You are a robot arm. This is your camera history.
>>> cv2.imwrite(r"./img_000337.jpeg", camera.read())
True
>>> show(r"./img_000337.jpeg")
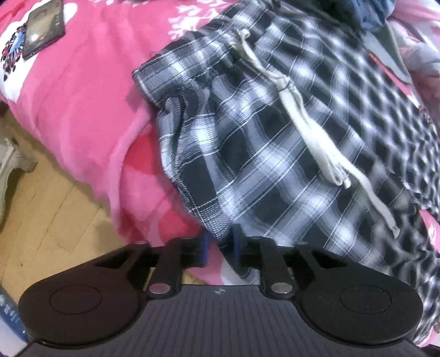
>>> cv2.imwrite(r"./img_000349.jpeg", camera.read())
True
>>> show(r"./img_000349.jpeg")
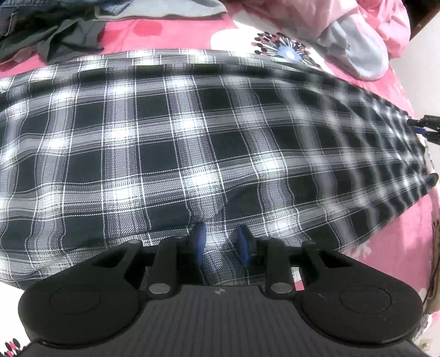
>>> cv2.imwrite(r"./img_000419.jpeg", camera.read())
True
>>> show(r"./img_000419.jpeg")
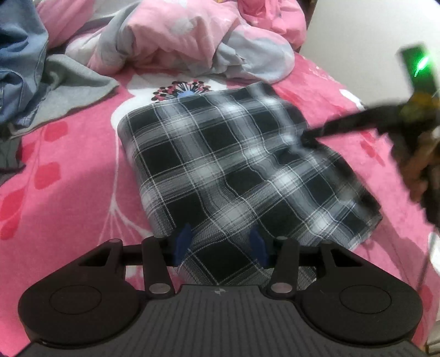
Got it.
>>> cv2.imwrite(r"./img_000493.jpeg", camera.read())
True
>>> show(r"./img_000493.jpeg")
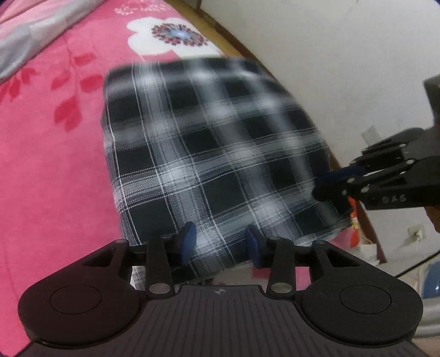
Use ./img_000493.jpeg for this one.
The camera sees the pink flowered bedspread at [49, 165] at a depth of 19.6 centimeters.
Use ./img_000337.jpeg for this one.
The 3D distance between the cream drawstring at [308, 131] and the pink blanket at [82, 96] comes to 21.9 centimeters.
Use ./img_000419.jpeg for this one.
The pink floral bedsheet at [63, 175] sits 18.4 centimeters from the camera.
